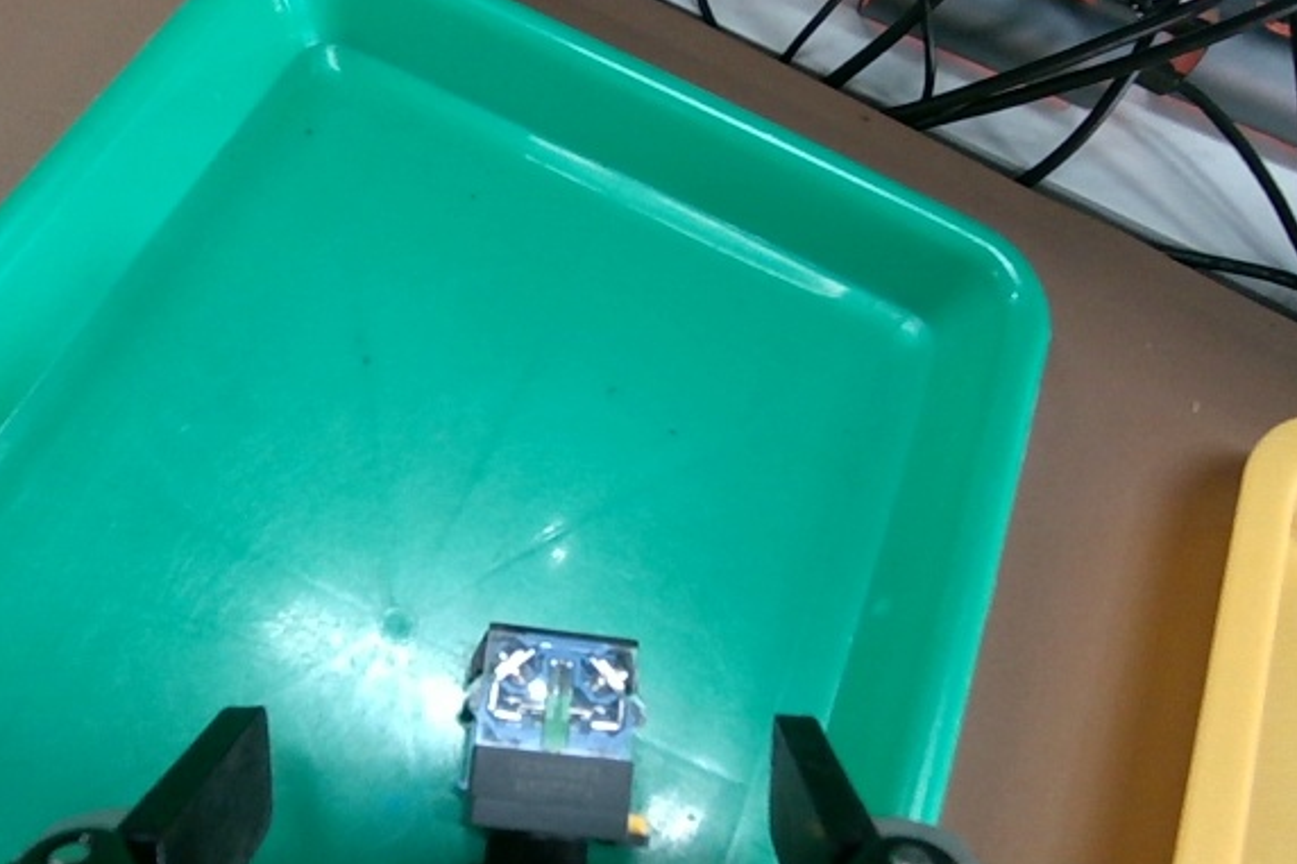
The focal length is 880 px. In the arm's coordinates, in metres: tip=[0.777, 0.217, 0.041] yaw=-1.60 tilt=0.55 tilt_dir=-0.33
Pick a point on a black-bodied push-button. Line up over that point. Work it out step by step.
Black-bodied push-button: pixel (554, 722)
Where the gripper would land: (519, 743)
Offset right in the picture ≈ 0.007 m
Offset up in the picture ≈ 0.004 m
Picture right, in the arm's axes = (cos(yaw), sin(yaw)) = (cos(-1.60), sin(-1.60)) = (-0.029, -1.000)
Picture up, in the arm's axes = (-sin(yaw), cos(yaw)) = (1.000, -0.029)
Move = offset right · picture right + offset up · picture up = 0.007 · (-0.029, -1.000) + 0.004 · (1.000, -0.029) = (0.004, -0.007) m
Goal = tip + move = (0.777, 0.217) + (0.004, -0.007) = (0.781, 0.210) m
Length of the move = √(0.004² + (-0.007)²) = 0.008 m
Lined up before the move (within 0.02 m)? 0.008 < 0.02, so yes
